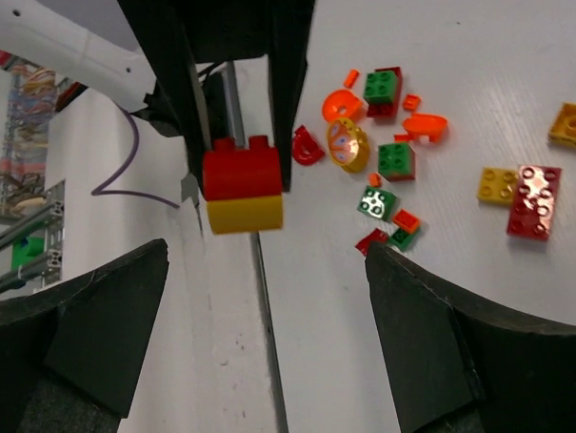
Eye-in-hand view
If you stood in front of the camera looking at it, would the red lego brick located at (534, 201) be on your right? no
When laying out callouts, which side of the yellow brick located at (496, 187), left or right, is farther from the gripper? right
Hooking the red lego brick located at (534, 201) and towing it rightward across the picture would take it which way, away from the centre or toward the centre? away from the centre
